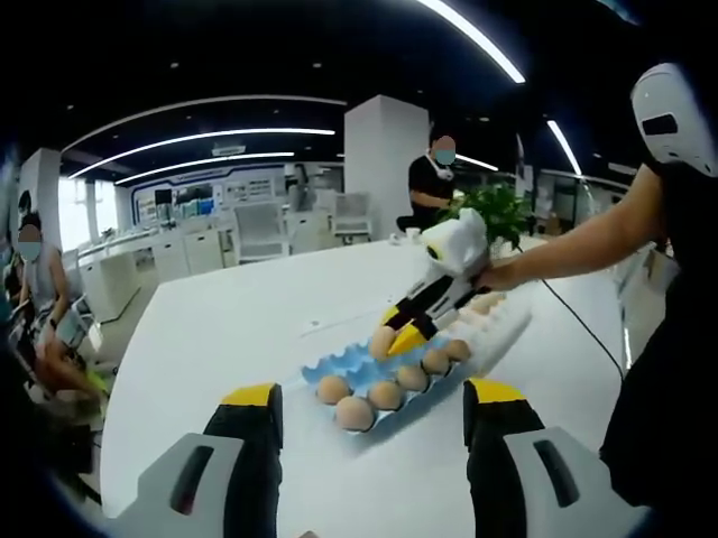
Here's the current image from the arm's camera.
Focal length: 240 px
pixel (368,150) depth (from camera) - 339cm
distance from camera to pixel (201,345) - 40cm
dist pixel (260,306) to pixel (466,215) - 53cm
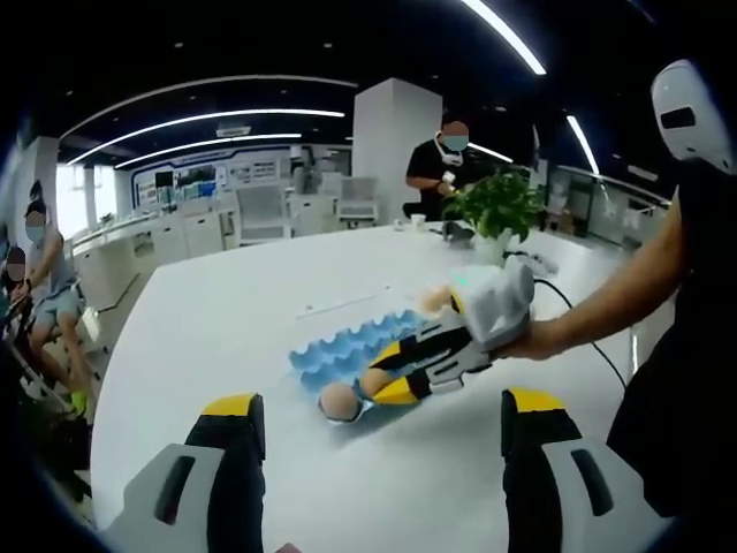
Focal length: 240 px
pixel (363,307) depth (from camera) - 52cm
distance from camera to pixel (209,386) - 28cm
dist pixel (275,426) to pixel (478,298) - 27cm
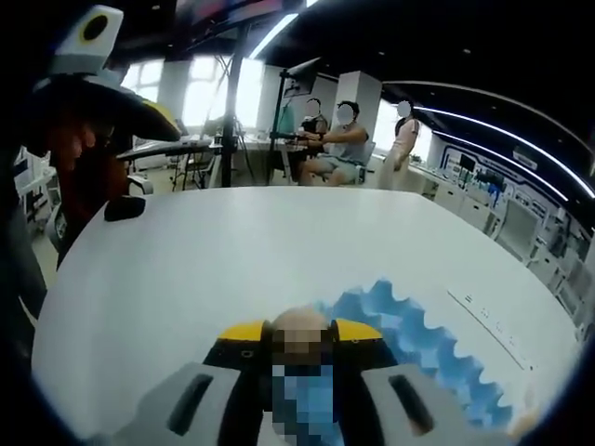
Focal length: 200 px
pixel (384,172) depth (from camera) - 208cm
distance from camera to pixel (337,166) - 203cm
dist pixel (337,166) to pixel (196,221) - 195cm
